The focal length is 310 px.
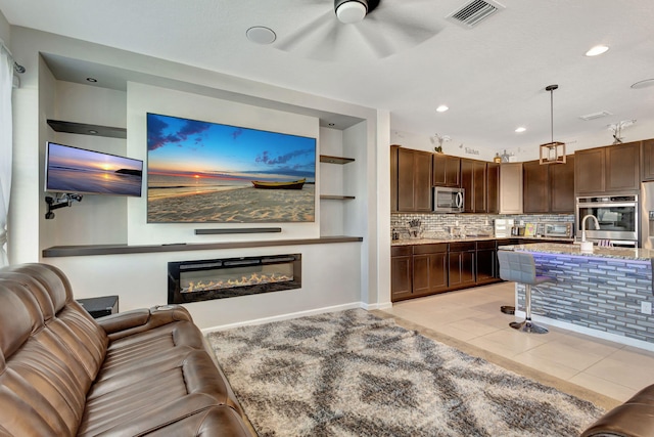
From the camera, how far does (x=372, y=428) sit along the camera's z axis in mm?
1819

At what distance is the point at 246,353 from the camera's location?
2.86 meters

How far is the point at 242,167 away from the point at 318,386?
2550 millimetres

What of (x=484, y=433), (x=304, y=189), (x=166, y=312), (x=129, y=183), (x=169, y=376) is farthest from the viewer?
(x=304, y=189)

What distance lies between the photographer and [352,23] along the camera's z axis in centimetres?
221

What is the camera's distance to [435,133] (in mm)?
5777

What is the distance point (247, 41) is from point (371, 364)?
302 cm

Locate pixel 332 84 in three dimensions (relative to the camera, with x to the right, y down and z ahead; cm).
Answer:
(7, -157, 362)

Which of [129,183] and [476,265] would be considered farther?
[476,265]

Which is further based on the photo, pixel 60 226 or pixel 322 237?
pixel 322 237

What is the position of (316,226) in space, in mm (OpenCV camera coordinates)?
(-148, 113, 4277)

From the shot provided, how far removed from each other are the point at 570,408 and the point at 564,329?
1.99 metres

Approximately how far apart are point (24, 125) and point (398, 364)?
3.65m

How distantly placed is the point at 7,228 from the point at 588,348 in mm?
5254

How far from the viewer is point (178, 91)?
339cm

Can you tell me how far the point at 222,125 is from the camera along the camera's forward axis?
3590 mm

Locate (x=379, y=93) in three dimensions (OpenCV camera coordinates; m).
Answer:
(0.66, -1.57, 3.89)

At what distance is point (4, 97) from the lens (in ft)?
7.37

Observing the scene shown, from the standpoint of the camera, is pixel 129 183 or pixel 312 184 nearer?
pixel 129 183

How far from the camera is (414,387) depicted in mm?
2260

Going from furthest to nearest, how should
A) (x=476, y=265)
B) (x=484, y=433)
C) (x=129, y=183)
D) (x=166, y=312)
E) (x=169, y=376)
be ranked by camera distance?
1. (x=476, y=265)
2. (x=129, y=183)
3. (x=166, y=312)
4. (x=484, y=433)
5. (x=169, y=376)

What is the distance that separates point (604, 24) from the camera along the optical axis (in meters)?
2.46

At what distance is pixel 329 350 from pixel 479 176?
4967mm
